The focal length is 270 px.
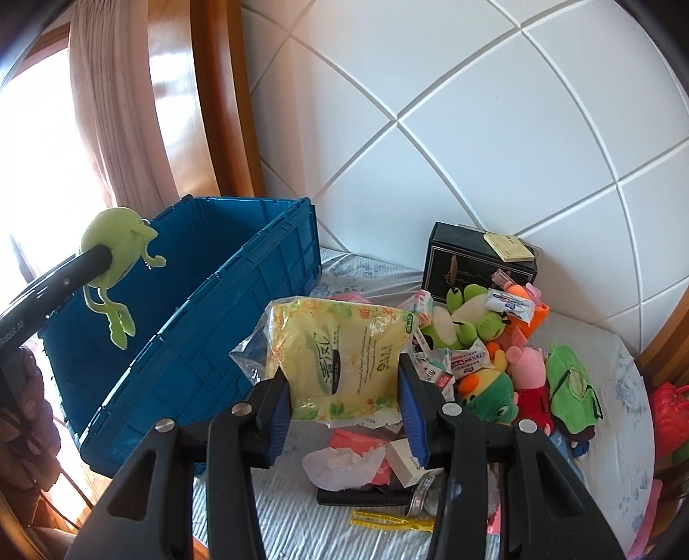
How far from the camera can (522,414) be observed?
36.4 centimetres

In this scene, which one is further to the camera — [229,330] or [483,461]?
[229,330]

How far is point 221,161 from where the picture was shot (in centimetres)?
72.5

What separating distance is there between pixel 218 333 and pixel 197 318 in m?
0.04

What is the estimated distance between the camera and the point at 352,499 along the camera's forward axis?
0.34 metres

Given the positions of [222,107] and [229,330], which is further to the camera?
[222,107]

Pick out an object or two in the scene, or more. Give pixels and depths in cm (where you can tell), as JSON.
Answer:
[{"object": "crate", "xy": [207, 328], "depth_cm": 31.0}, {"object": "yellow clip", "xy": [392, 521]}, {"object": "black box", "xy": [474, 259], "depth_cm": 55.9}, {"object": "clear bag", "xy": [336, 353]}, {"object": "green plush", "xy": [114, 248]}]

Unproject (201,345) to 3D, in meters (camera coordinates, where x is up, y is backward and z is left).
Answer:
(-0.068, -0.301, 0.183)

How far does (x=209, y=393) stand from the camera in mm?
325

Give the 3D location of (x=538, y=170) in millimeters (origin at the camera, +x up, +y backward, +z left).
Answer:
(287, -455, -460)

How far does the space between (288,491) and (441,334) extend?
16.68 inches

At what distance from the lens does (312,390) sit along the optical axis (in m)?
0.10

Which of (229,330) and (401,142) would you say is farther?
(401,142)

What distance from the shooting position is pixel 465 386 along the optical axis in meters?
0.42

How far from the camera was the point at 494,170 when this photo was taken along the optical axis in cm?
51.8

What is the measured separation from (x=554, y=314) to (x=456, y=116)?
0.62 metres

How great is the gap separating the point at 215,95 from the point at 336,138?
41.7 centimetres

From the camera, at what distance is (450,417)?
2.83 inches
